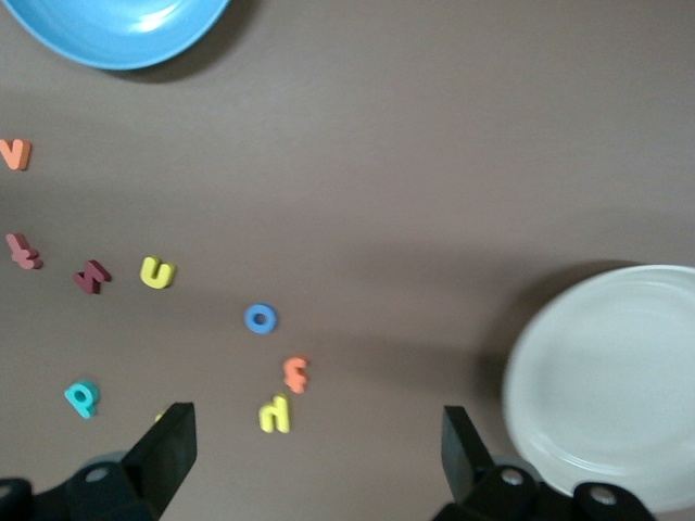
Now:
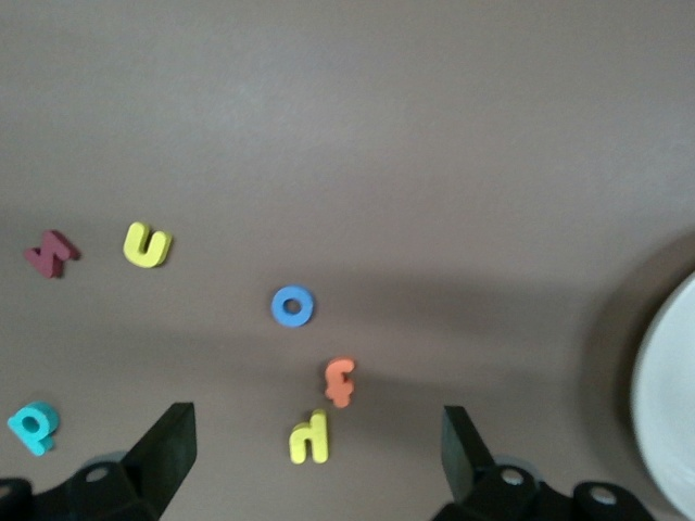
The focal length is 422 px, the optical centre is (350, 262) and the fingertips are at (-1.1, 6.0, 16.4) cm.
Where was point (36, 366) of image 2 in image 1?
[82, 355]
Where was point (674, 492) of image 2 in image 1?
[533, 455]
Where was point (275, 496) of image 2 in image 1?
[251, 456]
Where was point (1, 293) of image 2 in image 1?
[58, 303]
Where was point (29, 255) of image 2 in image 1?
[76, 277]
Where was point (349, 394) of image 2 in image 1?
[303, 383]
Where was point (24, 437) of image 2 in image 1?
[75, 405]
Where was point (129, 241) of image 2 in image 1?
[145, 269]
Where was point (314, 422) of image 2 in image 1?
[278, 403]
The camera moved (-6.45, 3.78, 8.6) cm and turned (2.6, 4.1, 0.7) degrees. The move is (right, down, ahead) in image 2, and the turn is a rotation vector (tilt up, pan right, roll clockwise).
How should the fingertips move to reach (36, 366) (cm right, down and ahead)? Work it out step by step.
In image 1: (82, 355)
Lens distortion: small, but the parallax is too slight for a reliable depth
Depth by eye ≈ 27.2 cm
Right of the camera ≈ -20.5 cm
Down from the camera ≈ 6.8 cm
Offset = (right, down, depth) - fingertips = (-20.5, 6.8, 27.2) - (-1.1, 6.0, 16.4) = (-19.4, 0.8, 10.8) cm
Is that point where the fingertips would close? no
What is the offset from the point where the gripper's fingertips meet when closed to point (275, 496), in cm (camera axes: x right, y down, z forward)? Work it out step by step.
In image 1: (251, 456)
Lens distortion: small
Without the rotation = (251, 456) rotated by (-2.6, -4.1, -0.7) degrees = (219, 485)
Parallax in x = 219 - 275 = -56 px
Pixels from centre = 219 - 350 = -131 px
Depth = (focal length · move right - pixels from centre · move ahead) / parallax = (422 · (-6.45) - (-131) · 8.6) / (-56) = (-2721.9 - (-1126.6)) / (-56) = -1595.3 / (-56) = 28.5 cm
Right of the camera ≈ -5.1 cm
Down from the camera ≈ 16.1 cm
Offset = (right, down, depth) - fingertips = (-5.1, 16.1, 28.5) - (-1.1, 6.0, 16.4) = (-4.0, 10.1, 12.1) cm
Is that point where the fingertips would close? no
